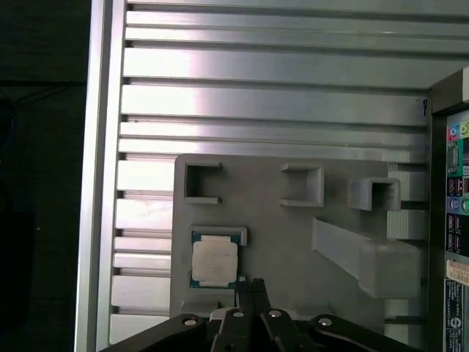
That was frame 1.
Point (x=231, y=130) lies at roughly 31 centimeters from the camera.
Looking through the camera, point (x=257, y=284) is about 15 centimeters away.
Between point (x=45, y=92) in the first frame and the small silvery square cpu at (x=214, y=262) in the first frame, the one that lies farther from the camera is point (x=45, y=92) in the first frame.
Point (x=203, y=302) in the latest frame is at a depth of 29 centimeters.
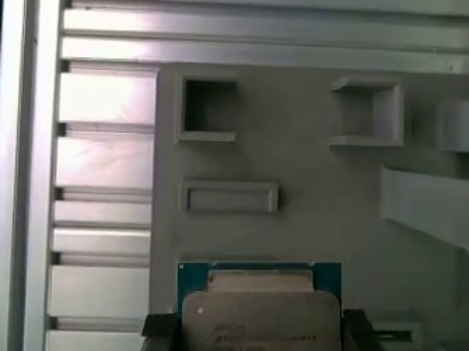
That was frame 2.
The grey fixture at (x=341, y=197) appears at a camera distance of 35 centimeters.
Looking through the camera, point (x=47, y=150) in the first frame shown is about 116 centimeters away.
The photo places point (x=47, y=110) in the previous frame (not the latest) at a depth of 116 centimeters.
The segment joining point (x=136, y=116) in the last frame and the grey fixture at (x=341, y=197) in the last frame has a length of 14 centimeters.
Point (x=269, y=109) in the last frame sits 34 centimeters from the camera.
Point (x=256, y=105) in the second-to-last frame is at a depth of 30 centimeters.
